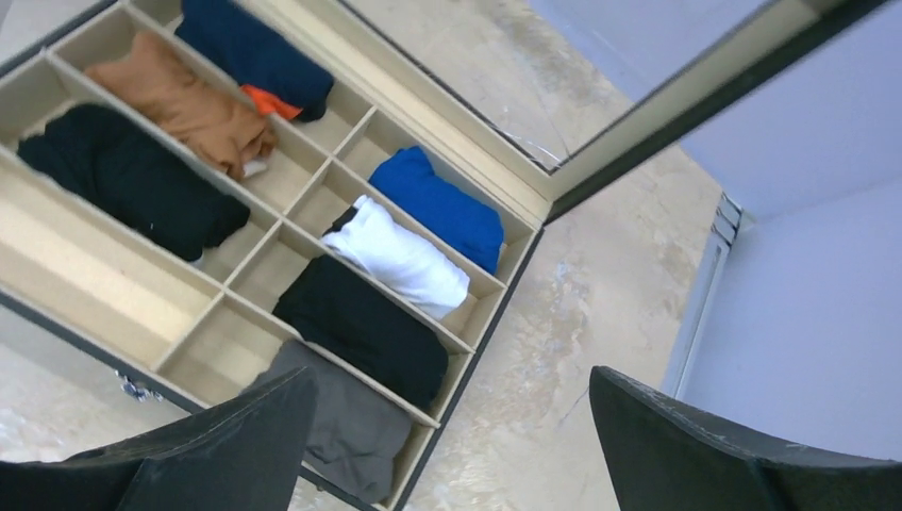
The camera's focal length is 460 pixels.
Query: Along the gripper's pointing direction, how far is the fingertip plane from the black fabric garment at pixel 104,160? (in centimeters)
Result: 15.5 cm in the pointing direction.
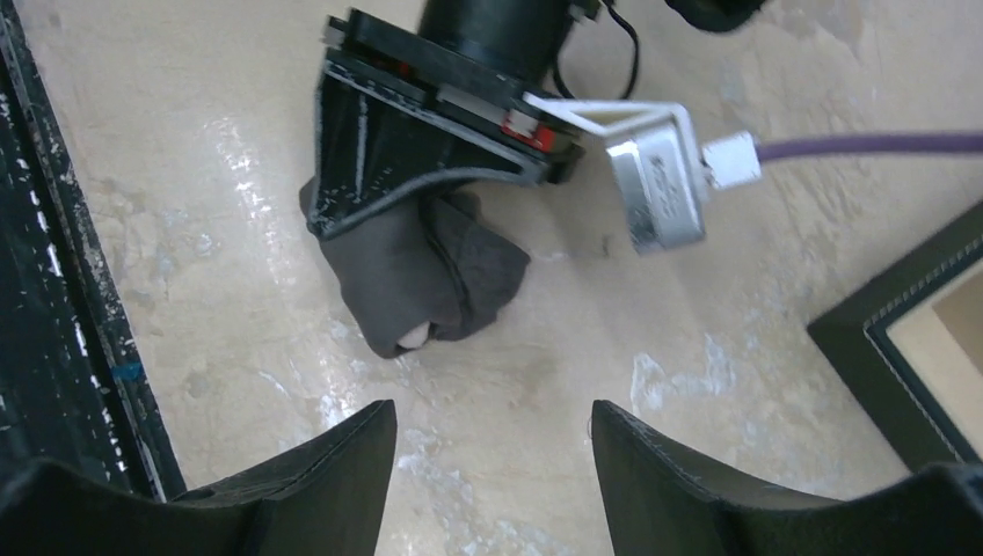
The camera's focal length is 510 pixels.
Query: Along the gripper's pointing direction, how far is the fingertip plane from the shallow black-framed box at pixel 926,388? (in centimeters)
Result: 4.7 cm in the pointing direction.
